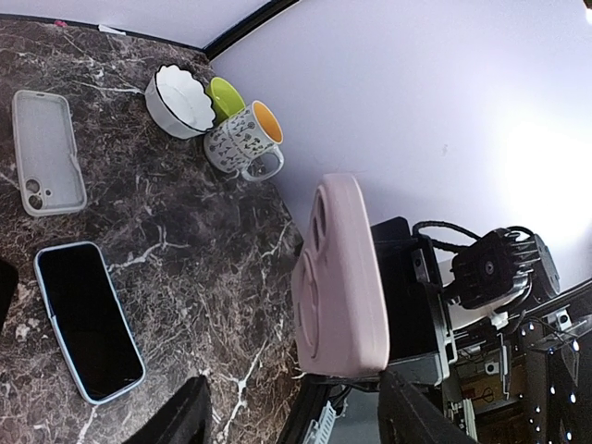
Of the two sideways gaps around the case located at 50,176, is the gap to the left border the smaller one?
yes
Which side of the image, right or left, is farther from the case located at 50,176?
right
